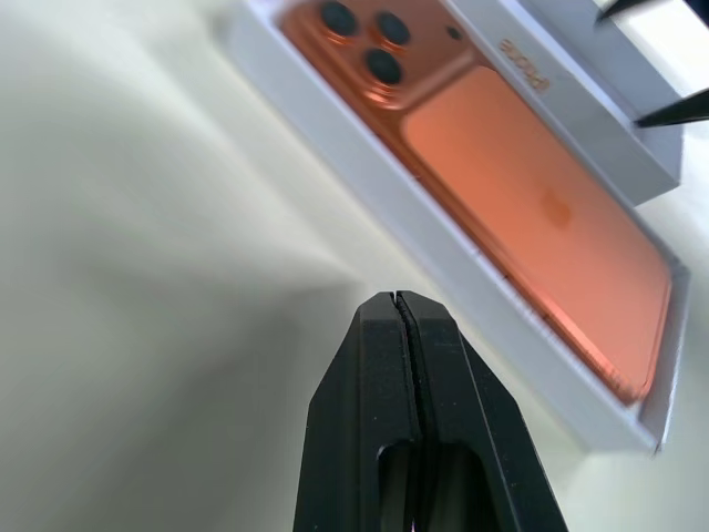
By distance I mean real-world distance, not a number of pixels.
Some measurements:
(1) What's the spatial distance between the point at 348,227 and the point at 486,348? Tell me briefly.
Solution: Estimated: 2.2 in.
(2) Which would the camera see as farther away: the point at 555,296 or the point at 365,365? Tell me briefly.
Solution: Looks like the point at 555,296.
(3) distance from camera to the point at 320,267? Tell me briefly.
Solution: 4.6 in from the camera.
(4) Check if the point at 130,288 is closer to camera than the point at 329,287. (Y/N)
Solution: Y
(5) What's the camera depth reading for the point at 348,227? Tell me briefly.
Solution: Its depth is about 5.0 in.
(6) Estimate how far from the lens the point at 486,348 is. Tell me briefly.
Solution: Estimated at 5.2 in.
